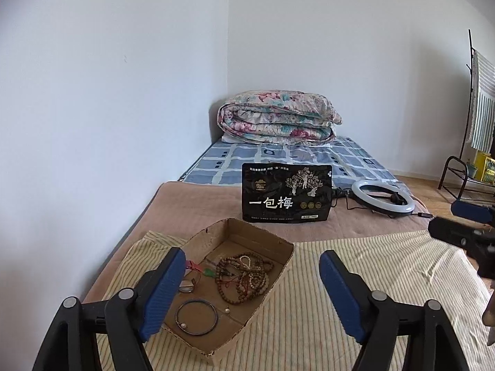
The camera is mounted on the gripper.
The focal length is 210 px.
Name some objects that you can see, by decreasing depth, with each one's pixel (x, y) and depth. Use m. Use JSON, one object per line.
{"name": "folded floral quilt", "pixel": [282, 117], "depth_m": 1.177}
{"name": "white ring light", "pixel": [408, 209], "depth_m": 0.548}
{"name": "black snack bag", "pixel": [277, 192], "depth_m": 0.533}
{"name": "brown cardboard box", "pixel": [228, 237], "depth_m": 0.469}
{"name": "wooden bead necklace", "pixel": [253, 281], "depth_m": 0.367}

